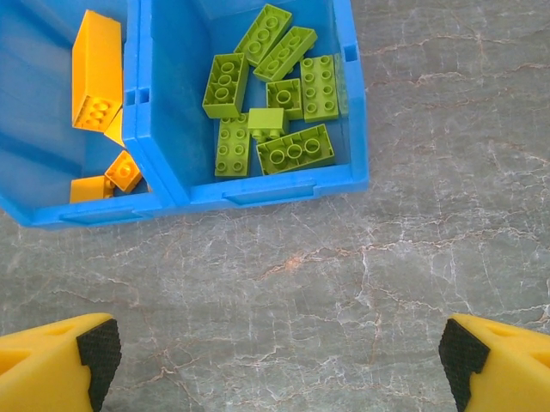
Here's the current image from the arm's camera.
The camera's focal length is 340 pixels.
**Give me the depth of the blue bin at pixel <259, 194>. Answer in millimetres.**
Approximately 267 millimetres.

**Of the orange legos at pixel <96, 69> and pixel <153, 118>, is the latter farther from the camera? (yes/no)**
No.

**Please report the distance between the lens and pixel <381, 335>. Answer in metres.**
Approximately 0.271 metres.

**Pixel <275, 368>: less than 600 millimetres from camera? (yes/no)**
Yes.

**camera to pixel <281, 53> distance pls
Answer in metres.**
Approximately 0.326 metres.

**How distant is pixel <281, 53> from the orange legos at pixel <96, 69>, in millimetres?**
Approximately 176 millimetres.

